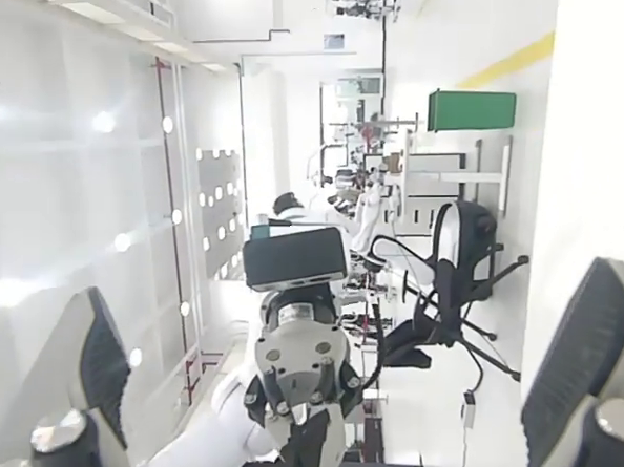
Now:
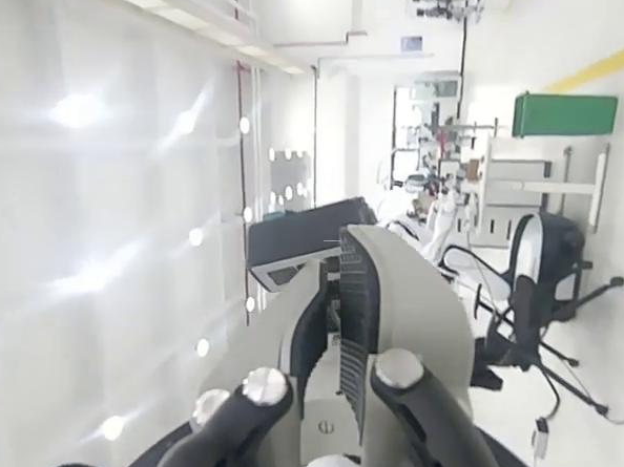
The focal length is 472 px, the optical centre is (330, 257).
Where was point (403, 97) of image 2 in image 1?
[329, 93]
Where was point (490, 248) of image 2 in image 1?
[414, 236]
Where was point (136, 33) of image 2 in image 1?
[42, 27]
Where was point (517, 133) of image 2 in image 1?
[431, 128]
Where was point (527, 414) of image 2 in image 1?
[455, 388]
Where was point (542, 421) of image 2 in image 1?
[469, 394]
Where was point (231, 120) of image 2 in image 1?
[153, 119]
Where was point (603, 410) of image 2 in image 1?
[518, 377]
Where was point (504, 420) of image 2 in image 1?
[435, 396]
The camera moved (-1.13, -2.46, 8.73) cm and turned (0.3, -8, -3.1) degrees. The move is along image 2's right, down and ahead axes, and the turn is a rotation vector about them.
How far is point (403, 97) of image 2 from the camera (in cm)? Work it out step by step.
Same point in image 1: (329, 93)
Lens distortion: small
Without the rotation = (329, 93) rotated by (-0.3, 8, 3.1) degrees = (404, 96)
Parallax in x = 404 - 403 = 1 px, too small to triangulate
Depth: about 689.9 cm
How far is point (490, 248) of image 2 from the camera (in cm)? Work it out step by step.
Same point in image 1: (414, 236)
Lens distortion: small
Without the rotation = (414, 236) rotated by (-0.3, 8, 3.1) degrees = (485, 244)
Parallax in x = 485 - 490 = -5 px, too small to triangulate
Depth: about 377.1 cm
